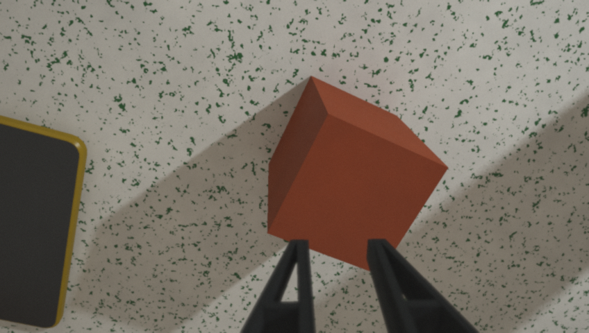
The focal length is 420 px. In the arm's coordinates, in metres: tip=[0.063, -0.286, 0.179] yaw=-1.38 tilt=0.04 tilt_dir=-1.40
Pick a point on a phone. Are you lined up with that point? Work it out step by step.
Phone: pixel (37, 219)
Spot straight below the gripper: (295, 84)
Gap right in the picture ≈ -0.159 m
Gap up in the picture ≈ -0.079 m
Picture right, in the arm's axes = (cos(yaw), sin(yaw)) = (cos(-1.38), sin(-1.38)) = (0.190, -0.982)
Picture up, in the arm's axes = (-sin(yaw), cos(yaw)) = (0.982, 0.190)
Move = gap right × picture right + gap up × picture up = -0.159 × (0.190, -0.982) + (-0.079) × (0.982, 0.190) = (-0.108, 0.141) m
Target = tip + move = (0.063, -0.286) + (-0.108, 0.141) = (-0.045, -0.145) m
Distance to move = √((-0.108)² + 0.141²) = 0.178 m
Lined up (within 0.02 m)? 0.178 ≥ 0.02, so no
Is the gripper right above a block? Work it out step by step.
Block: pixel (347, 175)
Spot straight below the gripper: (295, 84)
Gap right in the picture ≈ 0.017 m
Gap up in the picture ≈ -0.022 m
Picture right, in the arm's axes = (cos(yaw), sin(yaw)) = (cos(-1.38), sin(-1.38)) = (0.190, -0.982)
Picture up, in the arm's axes = (-sin(yaw), cos(yaw)) = (0.982, 0.190)
Move = gap right × picture right + gap up × picture up = 0.017 × (0.190, -0.982) + (-0.022) × (0.982, 0.190) = (-0.018, -0.021) m
Target = tip + move = (0.063, -0.286) + (-0.018, -0.021) = (0.045, -0.307) m
Distance to move = √((-0.018)² + (-0.021)²) = 0.028 m
Lined up (within 0.02 m)? 0.028 ≥ 0.02, so no
